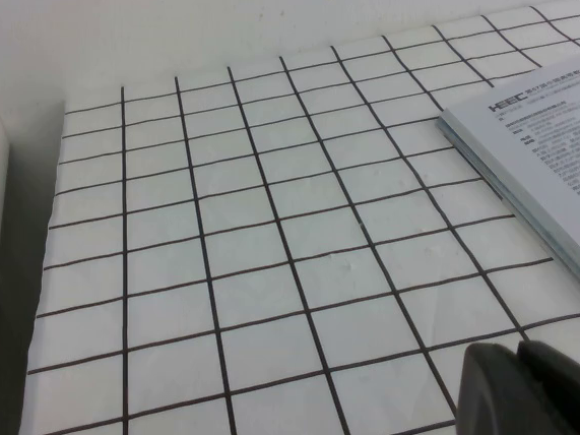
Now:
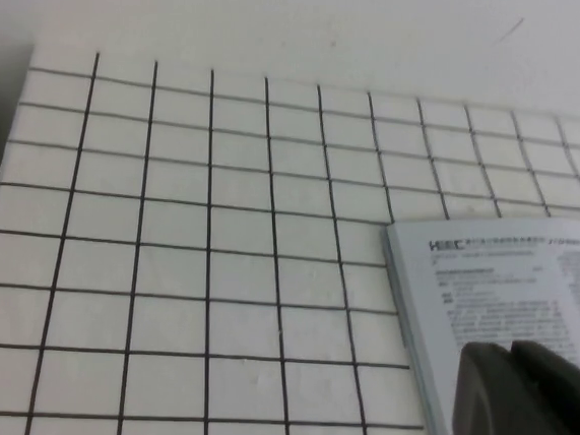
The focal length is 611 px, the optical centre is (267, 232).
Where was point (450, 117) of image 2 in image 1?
[470, 27]
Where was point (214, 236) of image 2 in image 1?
[268, 173]
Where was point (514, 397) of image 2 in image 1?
on the gripper
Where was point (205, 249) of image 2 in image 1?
[263, 185]
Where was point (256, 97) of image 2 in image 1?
[274, 70]
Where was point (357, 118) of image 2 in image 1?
[377, 54]
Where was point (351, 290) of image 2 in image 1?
[423, 173]
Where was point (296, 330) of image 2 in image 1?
[377, 219]
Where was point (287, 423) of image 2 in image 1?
[396, 292]
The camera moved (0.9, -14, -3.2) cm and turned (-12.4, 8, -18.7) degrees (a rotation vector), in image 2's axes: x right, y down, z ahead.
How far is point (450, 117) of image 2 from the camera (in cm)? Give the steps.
In image 1: (470, 27)
Lens distortion: small
With the camera's turn undone = (470, 27) rotated by (12.4, -8, 18.7) degrees = (472, -49)
Shift in y = -49 - 117 = -166 px
Pixels from centre = -49 - 232 = -281 px
Depth = (focal length · move down - pixels from centre · move ahead) / shift = (611 · (-14) - (-281) · (-3.2)) / (-166) = (-8554 - 899.2) / (-166) = -9453.2 / (-166) = 56.9 cm
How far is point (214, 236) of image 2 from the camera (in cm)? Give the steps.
In image 1: (268, 173)
Lens distortion: small
With the camera's turn undone = (268, 173) rotated by (12.4, -8, 18.7) degrees = (224, 25)
Shift in y = 25 - 236 = -211 px
Pixels from centre = 25 - 232 = -207 px
Depth = (focal length · move down - pixels from centre · move ahead) / shift = (611 · (-14) - (-207) · (-3.2)) / (-211) = (-8554 - 662.4) / (-211) = -9216.4 / (-211) = 43.7 cm
